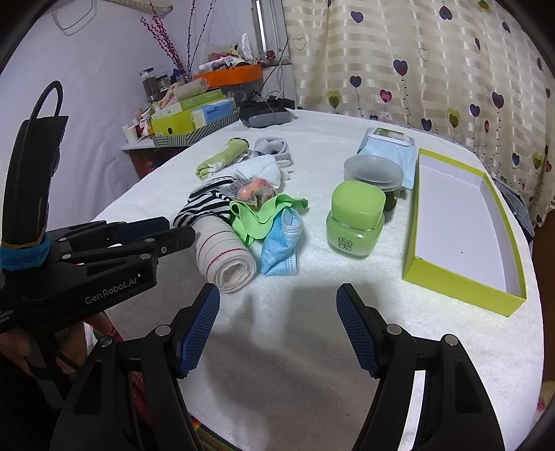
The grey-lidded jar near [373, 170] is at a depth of 8 inches.
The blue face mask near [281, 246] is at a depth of 7 inches.
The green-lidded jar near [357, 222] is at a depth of 7 inches.
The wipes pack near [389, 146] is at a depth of 9 inches.
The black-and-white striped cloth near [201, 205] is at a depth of 9 inches.
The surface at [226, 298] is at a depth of 7 inches.
